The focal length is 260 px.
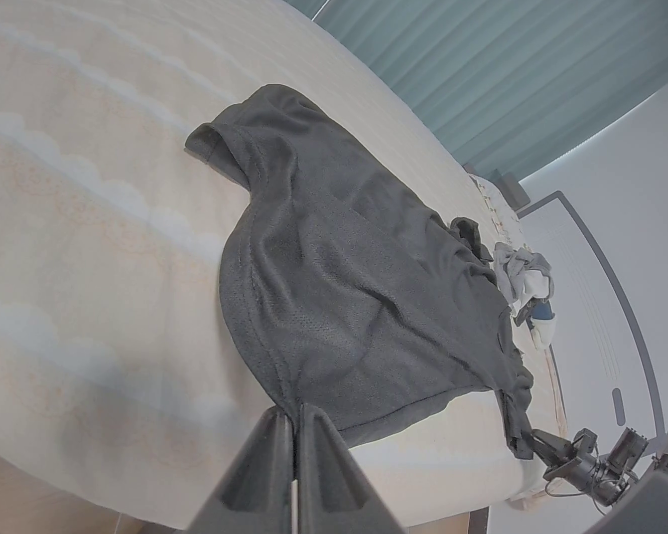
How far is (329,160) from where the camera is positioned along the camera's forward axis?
0.773 feet

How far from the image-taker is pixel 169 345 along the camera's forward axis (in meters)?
0.094

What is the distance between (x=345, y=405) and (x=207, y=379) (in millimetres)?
78

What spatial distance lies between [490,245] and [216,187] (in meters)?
0.880

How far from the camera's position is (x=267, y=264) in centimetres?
13.1

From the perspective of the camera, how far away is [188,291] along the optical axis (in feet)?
0.361

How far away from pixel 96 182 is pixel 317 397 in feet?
0.523

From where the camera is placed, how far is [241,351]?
0.112 metres

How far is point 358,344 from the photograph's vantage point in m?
0.158

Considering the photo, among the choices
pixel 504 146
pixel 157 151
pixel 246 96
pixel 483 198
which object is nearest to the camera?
pixel 157 151

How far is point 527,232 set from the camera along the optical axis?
1.457 m

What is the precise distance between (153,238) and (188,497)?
118 mm

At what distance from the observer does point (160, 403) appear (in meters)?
0.081

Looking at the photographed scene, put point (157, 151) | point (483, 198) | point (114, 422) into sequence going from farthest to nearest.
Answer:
point (483, 198), point (157, 151), point (114, 422)

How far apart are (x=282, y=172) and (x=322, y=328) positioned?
10.3 centimetres

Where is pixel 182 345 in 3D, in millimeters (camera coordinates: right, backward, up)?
(-64, -98, -34)

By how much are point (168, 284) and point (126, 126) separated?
0.107m

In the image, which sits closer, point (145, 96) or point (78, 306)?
point (78, 306)

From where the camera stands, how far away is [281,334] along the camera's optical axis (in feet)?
0.411

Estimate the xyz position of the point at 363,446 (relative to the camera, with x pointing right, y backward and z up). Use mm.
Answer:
(20, -138, -106)

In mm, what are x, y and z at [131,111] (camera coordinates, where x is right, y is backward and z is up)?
(-126, -123, 104)

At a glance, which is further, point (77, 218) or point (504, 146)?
point (504, 146)

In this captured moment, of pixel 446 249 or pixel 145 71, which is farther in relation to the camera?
pixel 446 249
